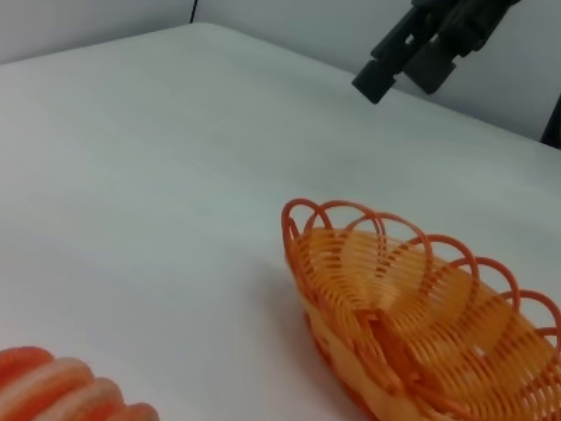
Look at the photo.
- From this vantage point, how far off is pixel [178, 323]? Tell me briefly.
- 38.4 cm.
- From this vantage point, how far off is pixel [31, 300]? Tell me briefly.
- 36.9 cm.
- From this vantage point, how far off is pixel [197, 297]? Tell me briefly.
- 40.8 cm.
- From this vantage point, how far off is pixel [456, 280]? Tell me briefly.
- 42.2 cm.
- From this vantage point, how far off is pixel [7, 32]? Tell me briefly.
- 61.5 cm.
- From this vantage point, how far off is pixel [304, 24]? Tell me briefly.
- 87.7 cm.
